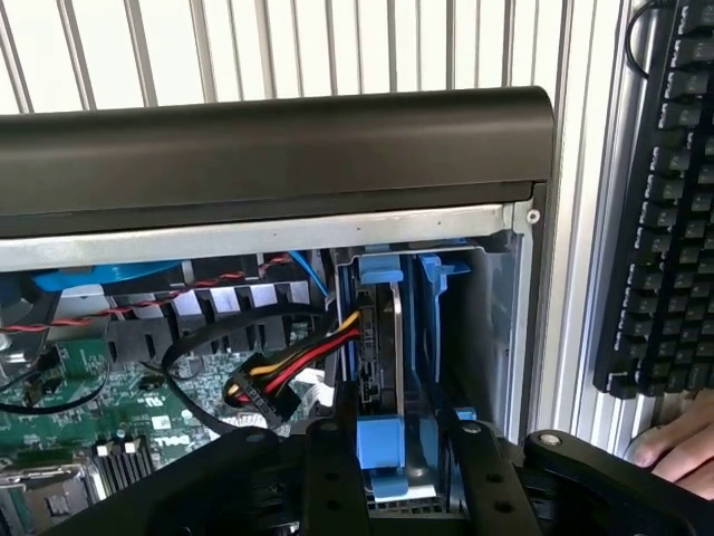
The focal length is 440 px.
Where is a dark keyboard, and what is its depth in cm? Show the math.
Position in the image: (655, 351)
Endpoints: (653, 50), (653, 395)
Apparent span = 395 - 50 = 345 px
Actual span ~ 26.4 cm
Distance from the camera = focal length * actual span / apparent span = 440 * 26.4 / 345 = 33.7 cm
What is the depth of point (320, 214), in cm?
15.0
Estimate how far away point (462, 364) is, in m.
0.248
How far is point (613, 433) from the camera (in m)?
0.412
